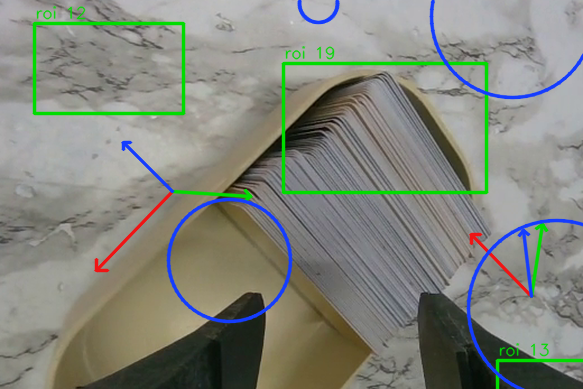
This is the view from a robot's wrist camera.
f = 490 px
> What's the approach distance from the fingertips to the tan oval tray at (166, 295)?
3.5 cm
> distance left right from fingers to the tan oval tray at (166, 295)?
left 7.7 cm
